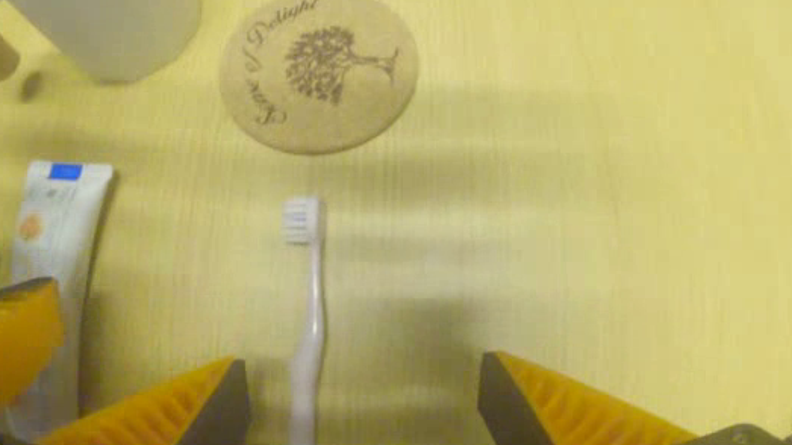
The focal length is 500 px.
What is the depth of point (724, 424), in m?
0.17
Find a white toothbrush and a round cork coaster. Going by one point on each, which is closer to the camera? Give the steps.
White toothbrush: at (302, 206), depth ≈ 22.3 cm
Round cork coaster: at (323, 55), depth ≈ 24.6 cm
Compare the depths: 22.3 < 24.6
Closer to the camera: white toothbrush
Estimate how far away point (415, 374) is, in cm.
19.9
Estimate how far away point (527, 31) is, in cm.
24.1
